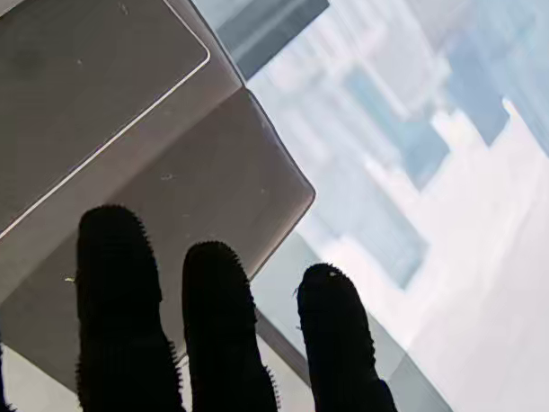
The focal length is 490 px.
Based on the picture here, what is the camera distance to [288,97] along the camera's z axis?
0.64 m

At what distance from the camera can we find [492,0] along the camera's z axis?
0.85 meters

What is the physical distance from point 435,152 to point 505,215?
0.18m

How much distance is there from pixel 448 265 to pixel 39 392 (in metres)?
0.57

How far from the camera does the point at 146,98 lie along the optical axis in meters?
0.54

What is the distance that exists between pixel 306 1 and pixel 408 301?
0.43m

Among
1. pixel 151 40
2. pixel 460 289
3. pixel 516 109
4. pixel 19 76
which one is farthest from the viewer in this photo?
pixel 516 109

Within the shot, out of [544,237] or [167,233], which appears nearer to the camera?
[167,233]

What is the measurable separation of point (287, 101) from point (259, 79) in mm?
46

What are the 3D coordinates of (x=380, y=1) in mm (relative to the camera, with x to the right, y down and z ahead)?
(151, -290, 724)

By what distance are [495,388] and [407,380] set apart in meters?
0.19

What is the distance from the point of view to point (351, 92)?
685mm

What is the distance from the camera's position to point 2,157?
47.0 cm

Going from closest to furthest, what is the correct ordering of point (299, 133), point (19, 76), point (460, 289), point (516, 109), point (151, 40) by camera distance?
point (19, 76) → point (151, 40) → point (299, 133) → point (460, 289) → point (516, 109)

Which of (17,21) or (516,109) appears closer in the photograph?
(17,21)

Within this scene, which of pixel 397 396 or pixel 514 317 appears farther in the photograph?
pixel 514 317

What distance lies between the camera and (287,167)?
0.62 metres

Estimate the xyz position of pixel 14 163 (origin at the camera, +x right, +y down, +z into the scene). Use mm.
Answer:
(-252, -41, 475)

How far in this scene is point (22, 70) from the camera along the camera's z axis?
0.49m

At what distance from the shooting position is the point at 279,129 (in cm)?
62.5

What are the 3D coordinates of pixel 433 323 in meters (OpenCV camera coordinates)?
(0.233, 0.173, 0.712)

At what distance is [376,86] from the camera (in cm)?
70.8

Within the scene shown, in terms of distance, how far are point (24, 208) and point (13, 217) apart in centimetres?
1.3
